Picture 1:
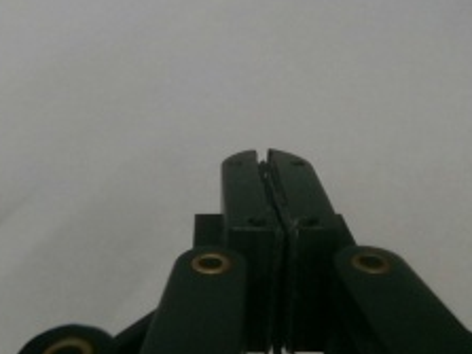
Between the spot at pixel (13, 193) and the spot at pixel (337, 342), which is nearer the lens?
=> The spot at pixel (337, 342)
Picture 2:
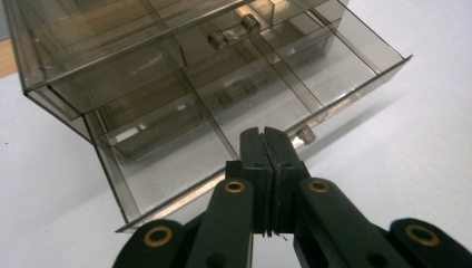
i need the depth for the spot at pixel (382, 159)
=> About 0.207 m
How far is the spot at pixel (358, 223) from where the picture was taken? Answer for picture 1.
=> About 0.168 m
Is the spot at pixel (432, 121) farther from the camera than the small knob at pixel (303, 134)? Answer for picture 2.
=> Yes
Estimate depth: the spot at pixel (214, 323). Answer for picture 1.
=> About 0.061 m
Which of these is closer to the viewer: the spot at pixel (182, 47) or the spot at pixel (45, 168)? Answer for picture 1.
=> The spot at pixel (45, 168)
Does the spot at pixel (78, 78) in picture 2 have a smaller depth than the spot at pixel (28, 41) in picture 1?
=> Yes
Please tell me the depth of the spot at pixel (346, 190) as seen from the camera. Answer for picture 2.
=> About 0.196 m
